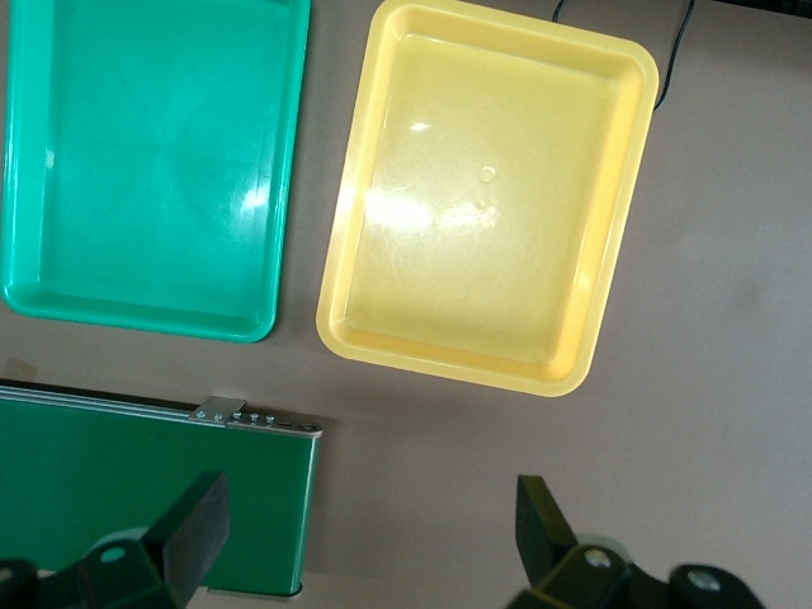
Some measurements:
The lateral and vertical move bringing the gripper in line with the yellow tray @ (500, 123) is 10.1 cm right and 19.8 cm up.
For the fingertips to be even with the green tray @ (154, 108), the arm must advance 32.1 cm.
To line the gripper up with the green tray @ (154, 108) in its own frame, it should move 22.5 cm left and 21.0 cm up.
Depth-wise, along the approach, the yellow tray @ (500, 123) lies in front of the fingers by 32.8 cm.
